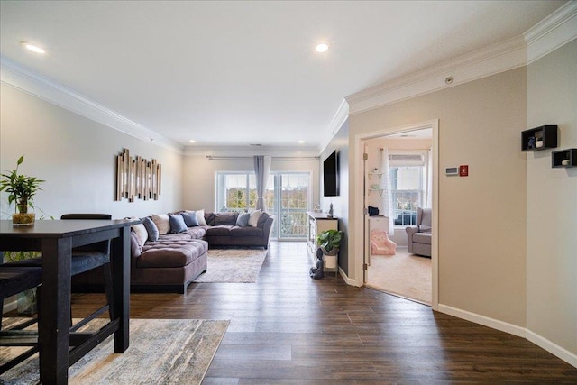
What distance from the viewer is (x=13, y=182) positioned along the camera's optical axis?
194 centimetres

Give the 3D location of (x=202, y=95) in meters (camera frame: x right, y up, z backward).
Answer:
(-1.21, 1.37, -3.69)

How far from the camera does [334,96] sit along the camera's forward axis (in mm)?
3746

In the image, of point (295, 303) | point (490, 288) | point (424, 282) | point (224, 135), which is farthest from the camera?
point (224, 135)

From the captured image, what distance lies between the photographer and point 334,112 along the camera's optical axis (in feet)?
14.6

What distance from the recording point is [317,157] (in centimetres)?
747

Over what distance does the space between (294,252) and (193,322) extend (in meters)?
3.57

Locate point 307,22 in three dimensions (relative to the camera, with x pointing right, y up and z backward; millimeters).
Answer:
(158, 1383, -2143)

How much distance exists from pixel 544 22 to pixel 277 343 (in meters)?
3.43

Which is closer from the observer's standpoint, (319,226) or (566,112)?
(566,112)

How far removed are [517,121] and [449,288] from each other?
178 centimetres

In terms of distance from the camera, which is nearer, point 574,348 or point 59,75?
point 574,348

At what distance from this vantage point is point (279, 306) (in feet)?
9.85

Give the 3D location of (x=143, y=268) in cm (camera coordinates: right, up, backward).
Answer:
(-188, -98, -341)

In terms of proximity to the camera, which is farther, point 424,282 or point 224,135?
point 224,135

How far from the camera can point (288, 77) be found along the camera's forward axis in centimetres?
312

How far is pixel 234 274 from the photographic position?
419 cm

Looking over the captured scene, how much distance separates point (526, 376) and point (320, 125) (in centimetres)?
448

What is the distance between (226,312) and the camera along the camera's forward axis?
2.84 m

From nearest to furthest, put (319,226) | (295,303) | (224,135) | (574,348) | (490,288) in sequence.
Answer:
(574,348)
(490,288)
(295,303)
(319,226)
(224,135)

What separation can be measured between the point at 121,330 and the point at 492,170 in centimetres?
358

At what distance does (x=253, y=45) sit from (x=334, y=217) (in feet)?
10.0

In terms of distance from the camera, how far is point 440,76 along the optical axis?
9.44 ft
